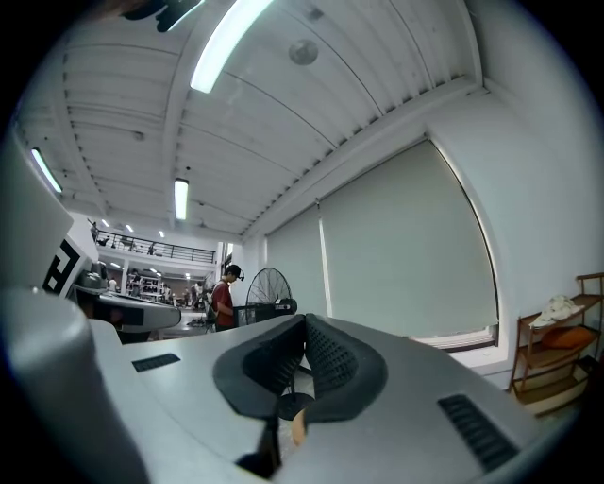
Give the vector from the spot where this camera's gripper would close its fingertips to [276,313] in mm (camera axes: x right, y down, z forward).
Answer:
(-283, 719, 1351)

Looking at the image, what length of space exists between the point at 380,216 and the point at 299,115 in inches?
67.50

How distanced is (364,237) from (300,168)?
165.5 cm

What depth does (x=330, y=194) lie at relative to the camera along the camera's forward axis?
2473 mm

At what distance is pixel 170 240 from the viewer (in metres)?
7.117

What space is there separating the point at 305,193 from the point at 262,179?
87.0cm

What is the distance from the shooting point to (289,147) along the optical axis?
1998mm

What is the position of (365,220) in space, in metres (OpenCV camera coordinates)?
(0.858, -0.302, 1.874)

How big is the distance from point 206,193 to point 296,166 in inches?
80.12

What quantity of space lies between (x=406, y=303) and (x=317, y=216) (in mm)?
1951

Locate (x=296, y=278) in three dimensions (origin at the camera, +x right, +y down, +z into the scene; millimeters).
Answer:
(-132, 700, 2748)

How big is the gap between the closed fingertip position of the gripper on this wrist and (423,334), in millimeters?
1801

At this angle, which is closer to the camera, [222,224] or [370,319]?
[370,319]

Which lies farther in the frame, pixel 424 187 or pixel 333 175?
pixel 333 175

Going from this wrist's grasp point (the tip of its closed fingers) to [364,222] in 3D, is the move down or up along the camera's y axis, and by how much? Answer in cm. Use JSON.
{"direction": "up", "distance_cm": 32.9}

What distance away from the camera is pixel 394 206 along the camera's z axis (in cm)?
159.4

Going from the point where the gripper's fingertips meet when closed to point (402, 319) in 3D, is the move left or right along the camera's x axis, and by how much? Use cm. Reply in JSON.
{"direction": "right", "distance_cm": 108.7}

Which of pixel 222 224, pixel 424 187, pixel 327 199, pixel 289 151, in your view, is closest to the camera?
pixel 424 187

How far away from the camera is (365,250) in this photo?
5.888ft

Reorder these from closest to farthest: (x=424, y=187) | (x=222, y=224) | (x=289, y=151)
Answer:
(x=424, y=187) → (x=289, y=151) → (x=222, y=224)

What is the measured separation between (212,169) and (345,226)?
2.504 meters

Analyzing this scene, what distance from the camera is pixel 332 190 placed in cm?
245.1

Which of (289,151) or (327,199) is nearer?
(289,151)

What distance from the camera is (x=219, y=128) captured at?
1499 mm

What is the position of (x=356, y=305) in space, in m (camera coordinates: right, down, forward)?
(0.694, 0.832, 1.736)

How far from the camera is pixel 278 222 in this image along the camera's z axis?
350.6 cm

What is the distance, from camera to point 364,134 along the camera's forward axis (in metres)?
1.679
